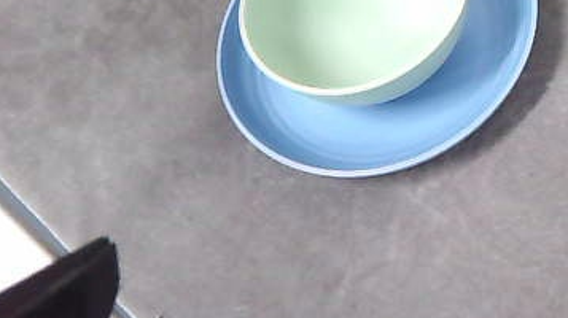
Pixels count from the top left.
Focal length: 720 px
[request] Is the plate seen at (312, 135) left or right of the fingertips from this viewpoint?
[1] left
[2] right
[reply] 1
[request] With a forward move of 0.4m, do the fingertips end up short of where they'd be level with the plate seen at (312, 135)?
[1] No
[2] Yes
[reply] 1
